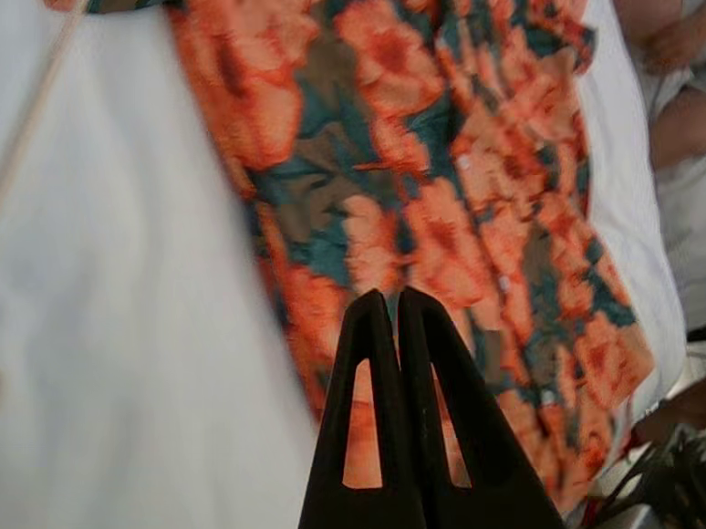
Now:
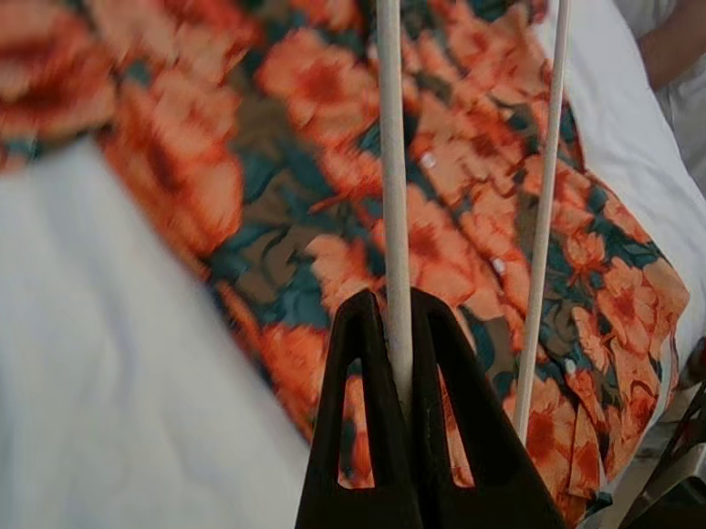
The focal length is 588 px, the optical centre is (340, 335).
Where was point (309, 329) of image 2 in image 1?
[330, 283]
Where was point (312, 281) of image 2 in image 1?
[342, 237]
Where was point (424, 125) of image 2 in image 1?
[468, 127]
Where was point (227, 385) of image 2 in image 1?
[243, 312]
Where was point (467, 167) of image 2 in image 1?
[496, 181]
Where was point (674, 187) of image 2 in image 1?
[655, 264]
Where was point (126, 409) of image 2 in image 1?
[138, 303]
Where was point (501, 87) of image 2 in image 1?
[536, 120]
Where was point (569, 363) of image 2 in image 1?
[546, 394]
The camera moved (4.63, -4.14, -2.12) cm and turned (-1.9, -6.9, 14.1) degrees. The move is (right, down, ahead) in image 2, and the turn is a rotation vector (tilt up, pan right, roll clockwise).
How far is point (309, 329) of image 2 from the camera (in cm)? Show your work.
Match in image 1: (330, 283)
Lens distortion: small
With the camera's turn undone = (330, 283) rotated by (1.9, 6.9, -14.1) degrees = (385, 259)
Shift in x = 385 − 309 = 76 px
Pixels from centre = 385 − 340 = 45 px
Depth = (focal length × move right − pixels from centre × move ahead) / shift = (588 × 4.63 − 45 × (-2.12)) / 76 = (2722.44 − (-95.4)) / 76 = 2817.84 / 76 = 37.1 cm
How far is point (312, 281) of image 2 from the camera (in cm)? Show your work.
Match in image 1: (342, 237)
Lens distortion: small
With the camera's turn undone = (342, 237) rotated by (1.9, 6.9, -14.1) degrees = (386, 210)
Shift in x = 386 − 312 = 74 px
Pixels from centre = 386 − 340 = 46 px
Depth = (focal length × move right − pixels from centre × move ahead) / shift = (588 × 4.63 − 46 × (-2.12)) / 74 = (2722.44 − (-97.52)) / 74 = 2819.96 / 74 = 38.1 cm
